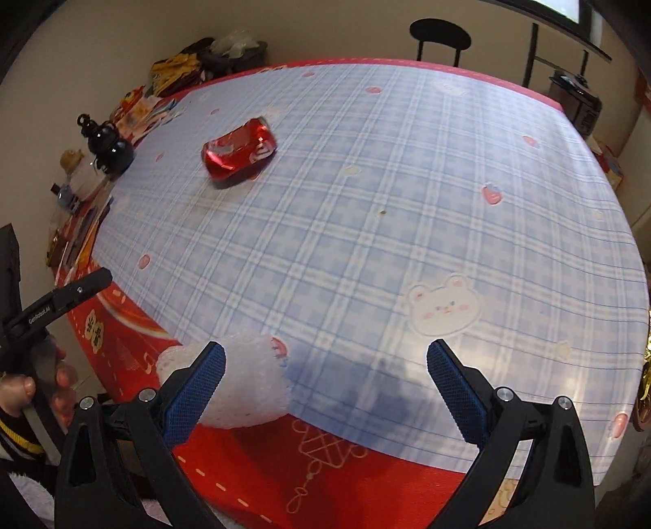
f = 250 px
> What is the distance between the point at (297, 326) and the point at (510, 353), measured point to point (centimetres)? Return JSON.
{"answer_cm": 19.0}
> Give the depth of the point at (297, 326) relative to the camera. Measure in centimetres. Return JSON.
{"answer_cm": 21.6}
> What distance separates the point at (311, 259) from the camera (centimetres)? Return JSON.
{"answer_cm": 23.8}
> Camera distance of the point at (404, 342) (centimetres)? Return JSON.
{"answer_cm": 18.9}
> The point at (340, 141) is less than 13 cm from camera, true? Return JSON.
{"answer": false}
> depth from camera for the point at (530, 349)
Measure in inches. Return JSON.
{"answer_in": 6.1}
